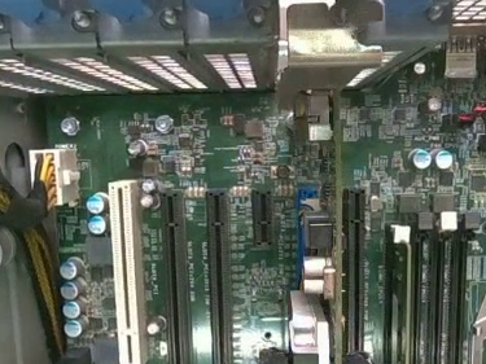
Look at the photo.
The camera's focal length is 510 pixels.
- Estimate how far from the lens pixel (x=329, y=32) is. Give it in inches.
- 4.8 in
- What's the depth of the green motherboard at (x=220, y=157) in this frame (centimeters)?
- 23.3 cm
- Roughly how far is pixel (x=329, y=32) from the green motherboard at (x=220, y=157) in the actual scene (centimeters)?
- 11.9 cm
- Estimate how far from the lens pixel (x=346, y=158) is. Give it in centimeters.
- 23.0 cm
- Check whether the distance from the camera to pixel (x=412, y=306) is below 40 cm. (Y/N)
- Y
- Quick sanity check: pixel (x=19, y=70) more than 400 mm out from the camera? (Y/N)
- N
